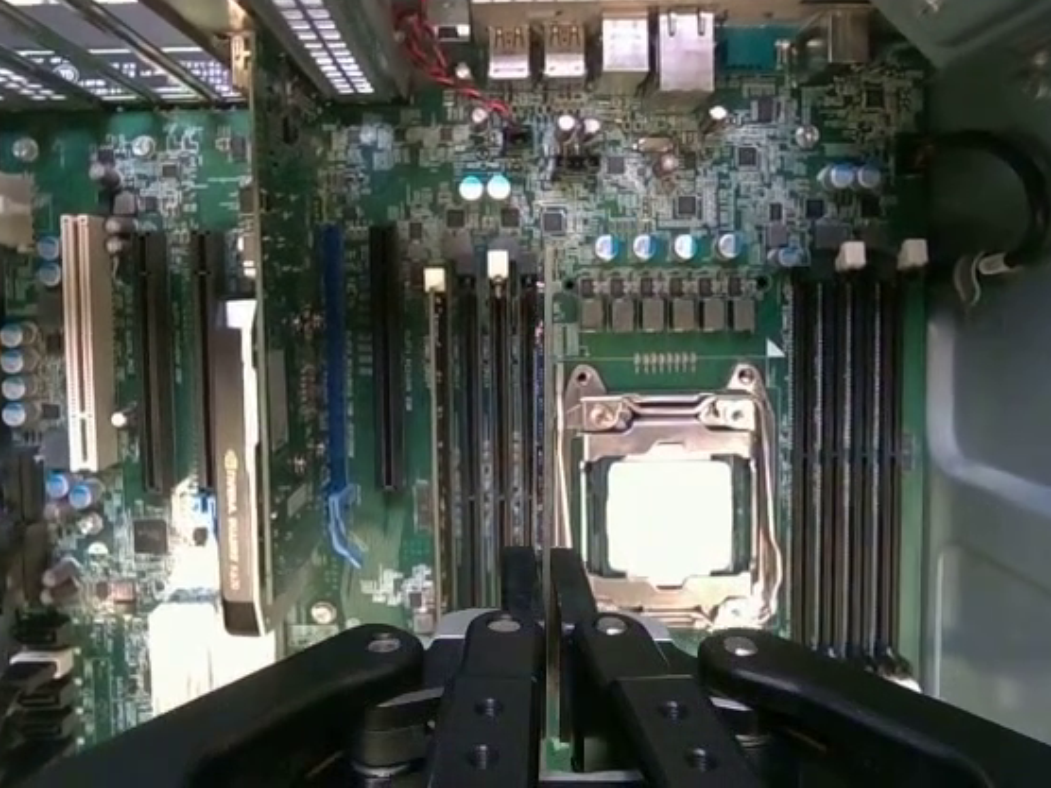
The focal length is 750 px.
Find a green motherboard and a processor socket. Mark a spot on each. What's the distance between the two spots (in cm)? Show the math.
Green motherboard: pixel (664, 235), depth ≈ 25.6 cm
Processor socket: pixel (668, 475), depth ≈ 25.4 cm
Gap across the image ≈ 8.2 cm
Depth gap = 25.6 - 25.4 = 0.2 cm
Distance = √(gap across the image² + depth gap²) = √(8.2² + 0.2²) = 8.2 cm
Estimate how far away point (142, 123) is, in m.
0.258
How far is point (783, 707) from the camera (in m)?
0.092
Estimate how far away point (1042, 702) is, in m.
0.206
